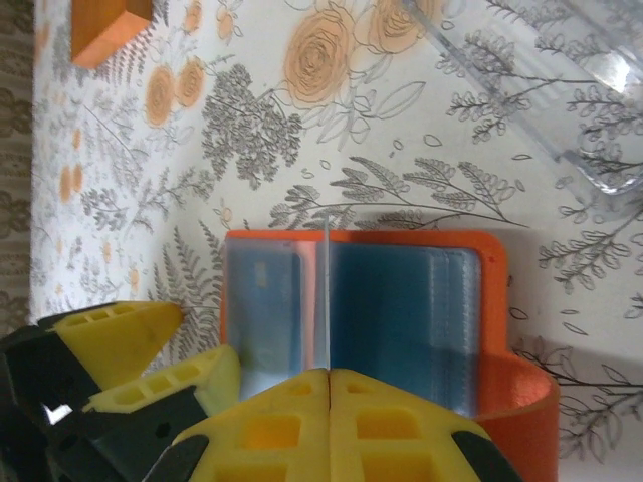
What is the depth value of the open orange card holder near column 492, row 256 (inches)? It's 4.3in away.
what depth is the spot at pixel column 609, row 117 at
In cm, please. The camera is 9.8cm from the spot at pixel column 609, row 117.
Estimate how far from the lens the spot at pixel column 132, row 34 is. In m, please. Approximately 0.287m.
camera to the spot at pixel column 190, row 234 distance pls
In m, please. Close to 0.235m.
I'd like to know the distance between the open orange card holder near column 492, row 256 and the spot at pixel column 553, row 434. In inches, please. 1.8in or so.
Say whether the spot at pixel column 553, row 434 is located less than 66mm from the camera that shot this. Nope
